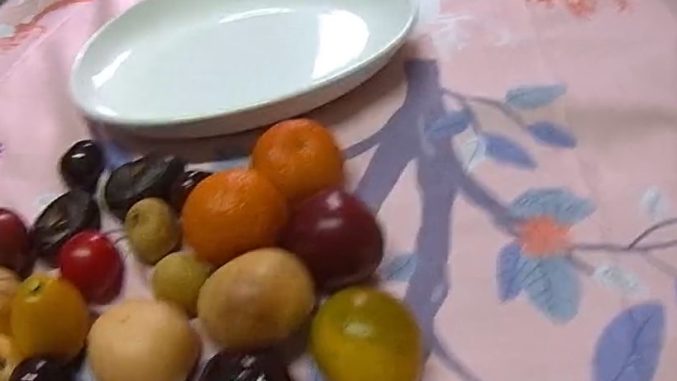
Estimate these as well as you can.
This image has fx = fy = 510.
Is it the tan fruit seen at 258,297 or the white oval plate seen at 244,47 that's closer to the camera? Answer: tan fruit
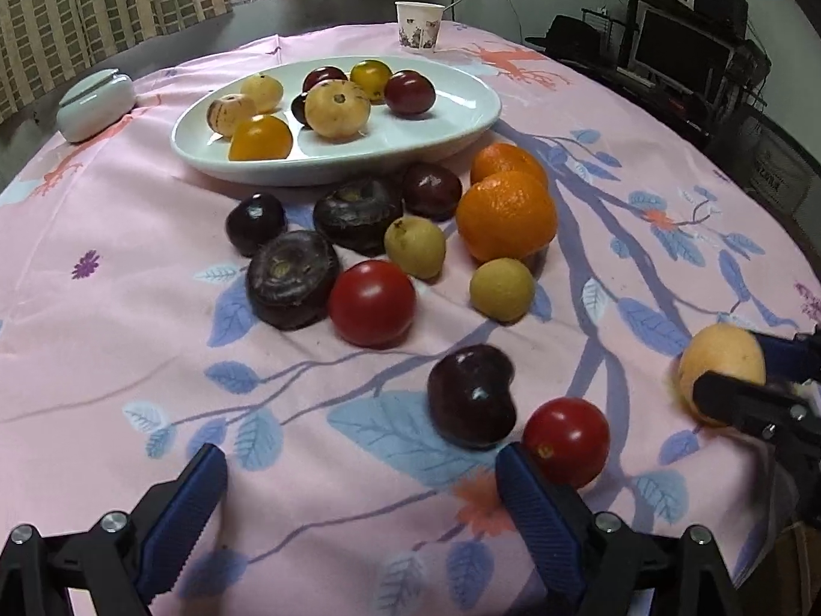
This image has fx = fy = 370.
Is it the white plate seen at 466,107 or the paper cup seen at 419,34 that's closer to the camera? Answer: white plate
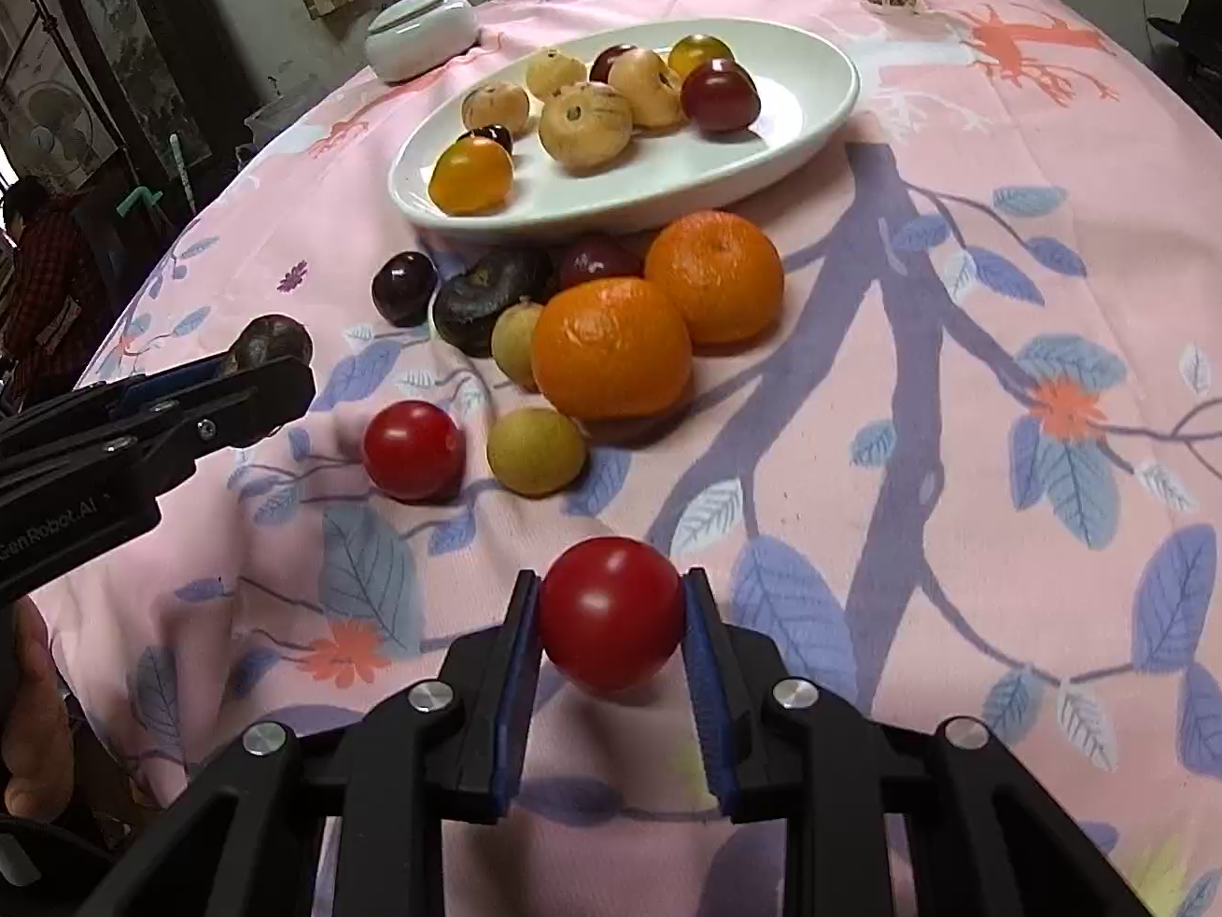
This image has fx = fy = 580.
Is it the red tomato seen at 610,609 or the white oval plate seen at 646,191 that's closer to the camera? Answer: red tomato
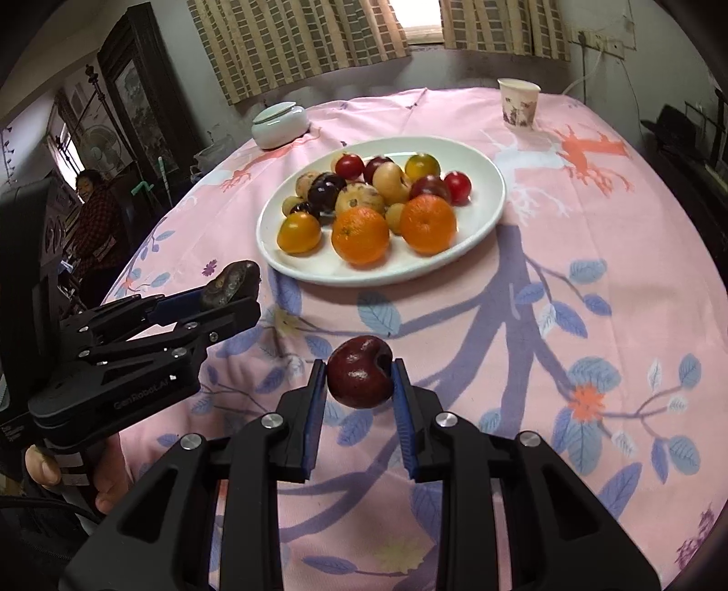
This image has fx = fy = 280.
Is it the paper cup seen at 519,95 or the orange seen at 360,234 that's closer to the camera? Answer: orange
